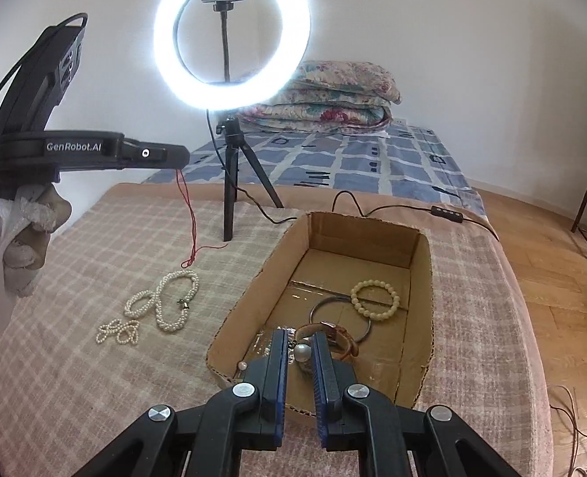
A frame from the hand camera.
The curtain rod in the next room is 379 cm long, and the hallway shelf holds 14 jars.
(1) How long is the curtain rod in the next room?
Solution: The curtain rod in the next room is 379 cm long.
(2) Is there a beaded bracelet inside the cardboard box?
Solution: Yes, a cream beaded bracelet is inside the cardboard box.
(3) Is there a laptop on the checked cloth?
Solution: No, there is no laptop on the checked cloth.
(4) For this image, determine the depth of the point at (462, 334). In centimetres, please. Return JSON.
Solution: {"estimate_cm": 25.7}
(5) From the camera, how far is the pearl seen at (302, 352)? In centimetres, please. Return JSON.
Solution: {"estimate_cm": 12.3}
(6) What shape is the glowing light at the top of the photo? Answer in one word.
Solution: Ring
